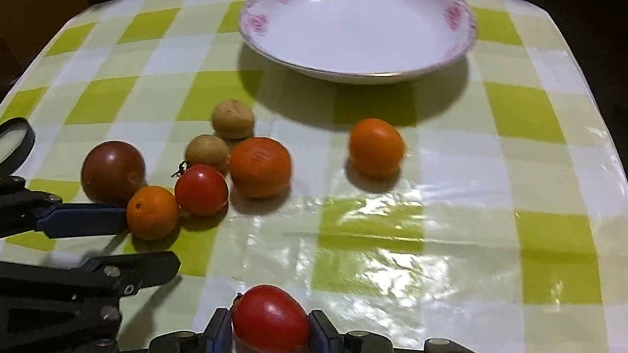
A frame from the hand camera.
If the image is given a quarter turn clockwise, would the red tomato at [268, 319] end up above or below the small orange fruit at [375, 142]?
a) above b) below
a
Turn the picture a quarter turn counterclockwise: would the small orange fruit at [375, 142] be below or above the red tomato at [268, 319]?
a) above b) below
a
